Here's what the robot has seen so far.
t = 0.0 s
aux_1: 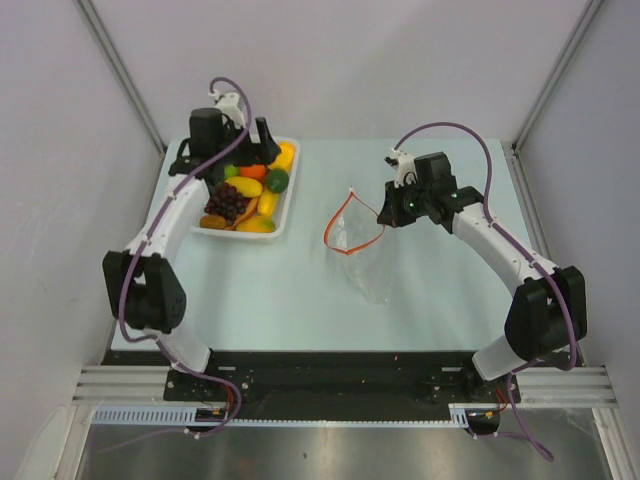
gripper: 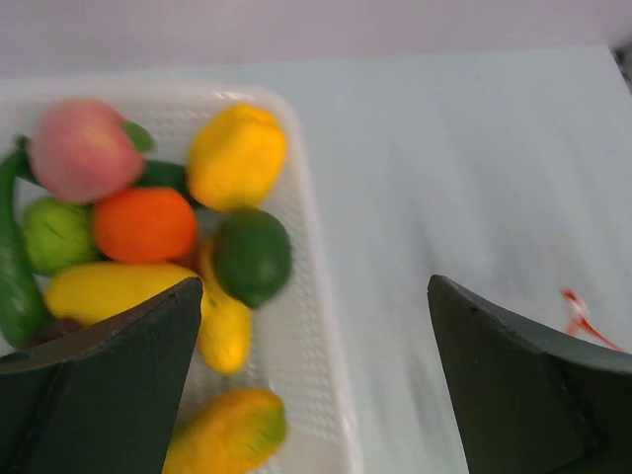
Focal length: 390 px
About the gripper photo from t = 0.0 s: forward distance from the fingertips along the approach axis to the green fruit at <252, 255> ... 9.4 cm
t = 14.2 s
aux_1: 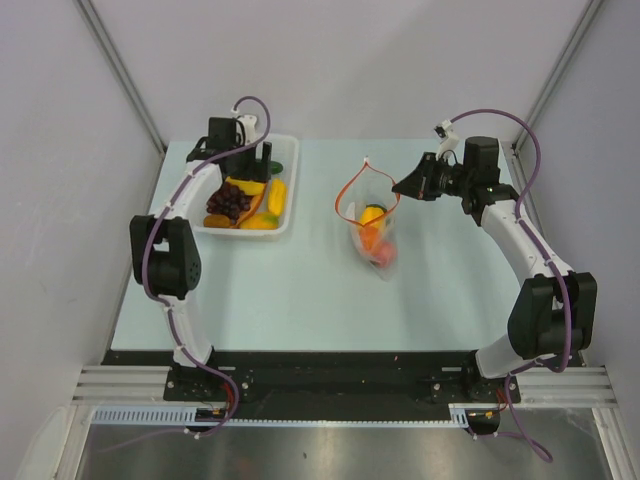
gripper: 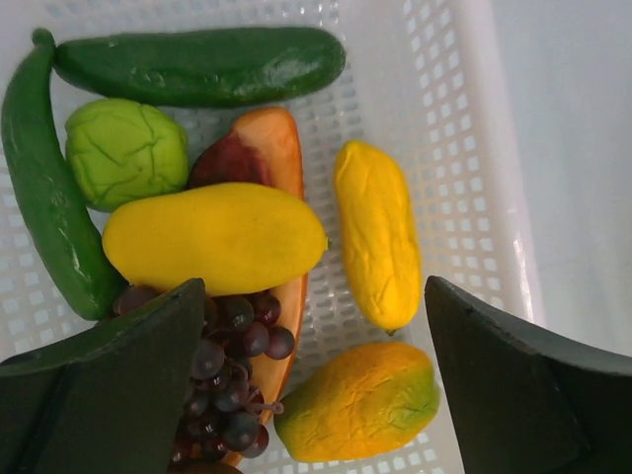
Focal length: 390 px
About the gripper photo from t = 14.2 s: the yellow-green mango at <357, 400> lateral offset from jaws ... Right by 2.3 cm
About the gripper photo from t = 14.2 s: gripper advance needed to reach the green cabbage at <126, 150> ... 8.6 cm
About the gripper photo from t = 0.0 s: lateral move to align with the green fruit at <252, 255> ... Left by 4.8 cm
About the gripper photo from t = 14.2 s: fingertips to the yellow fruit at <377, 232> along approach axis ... 6.9 cm
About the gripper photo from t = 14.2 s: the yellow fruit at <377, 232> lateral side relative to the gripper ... Right
